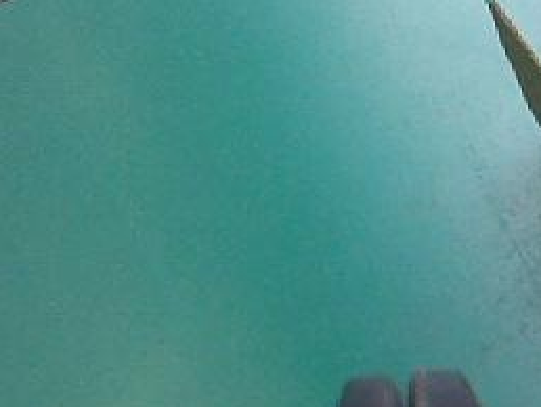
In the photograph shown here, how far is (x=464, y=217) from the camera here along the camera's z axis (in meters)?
0.479

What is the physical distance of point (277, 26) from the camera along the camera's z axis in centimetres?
60.2

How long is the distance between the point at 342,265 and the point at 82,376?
0.140 metres

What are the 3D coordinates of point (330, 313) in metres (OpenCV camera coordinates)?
(0.028, 0.051, 0.482)

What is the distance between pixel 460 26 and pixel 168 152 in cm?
17.5

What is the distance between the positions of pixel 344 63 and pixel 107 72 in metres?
0.158

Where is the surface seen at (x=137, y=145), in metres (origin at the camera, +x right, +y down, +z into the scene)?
(-0.074, -0.033, 0.597)

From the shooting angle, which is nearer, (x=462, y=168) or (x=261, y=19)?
(x=462, y=168)

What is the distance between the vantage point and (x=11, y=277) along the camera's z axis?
0.581 meters

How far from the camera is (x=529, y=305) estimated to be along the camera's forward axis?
0.440 metres

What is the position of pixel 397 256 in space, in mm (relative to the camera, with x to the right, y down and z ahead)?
(59, 25, 483)

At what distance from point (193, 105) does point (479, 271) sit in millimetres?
211

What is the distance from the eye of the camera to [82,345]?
53.5 centimetres

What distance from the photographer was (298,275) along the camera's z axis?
50.2 cm

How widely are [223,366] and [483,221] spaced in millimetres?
139

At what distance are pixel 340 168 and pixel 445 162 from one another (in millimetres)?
56

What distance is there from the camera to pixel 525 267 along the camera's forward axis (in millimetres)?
450

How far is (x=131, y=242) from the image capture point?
559 mm

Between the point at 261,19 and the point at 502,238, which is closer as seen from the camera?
the point at 502,238

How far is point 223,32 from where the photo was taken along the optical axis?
619mm
